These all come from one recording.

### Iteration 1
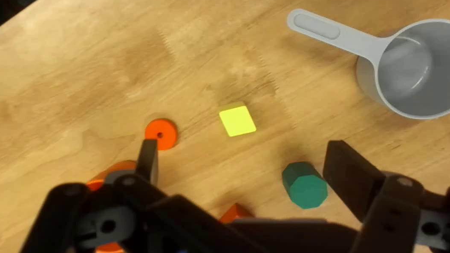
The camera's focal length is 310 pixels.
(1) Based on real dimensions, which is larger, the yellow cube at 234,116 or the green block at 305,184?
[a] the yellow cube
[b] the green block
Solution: [b]
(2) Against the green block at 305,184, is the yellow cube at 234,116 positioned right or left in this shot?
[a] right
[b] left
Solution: [b]
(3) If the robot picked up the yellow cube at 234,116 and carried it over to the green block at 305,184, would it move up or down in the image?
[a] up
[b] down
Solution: [b]

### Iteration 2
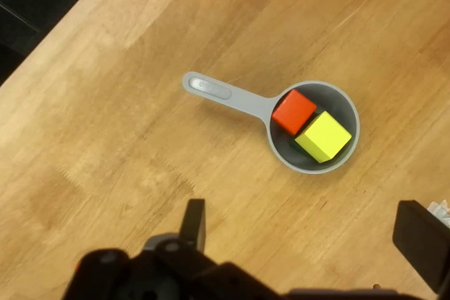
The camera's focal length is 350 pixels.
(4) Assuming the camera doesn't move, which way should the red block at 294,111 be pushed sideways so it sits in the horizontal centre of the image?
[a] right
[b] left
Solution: [b]
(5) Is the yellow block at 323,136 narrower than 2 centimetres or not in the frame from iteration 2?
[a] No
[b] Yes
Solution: [a]
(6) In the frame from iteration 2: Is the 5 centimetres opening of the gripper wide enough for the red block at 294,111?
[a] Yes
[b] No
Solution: [a]
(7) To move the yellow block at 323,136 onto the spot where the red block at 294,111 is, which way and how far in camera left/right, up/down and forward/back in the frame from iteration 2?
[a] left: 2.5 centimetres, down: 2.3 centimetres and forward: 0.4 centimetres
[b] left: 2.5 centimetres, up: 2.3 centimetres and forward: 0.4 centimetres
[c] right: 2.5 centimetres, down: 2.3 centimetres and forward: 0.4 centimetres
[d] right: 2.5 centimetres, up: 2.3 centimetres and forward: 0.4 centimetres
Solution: [b]
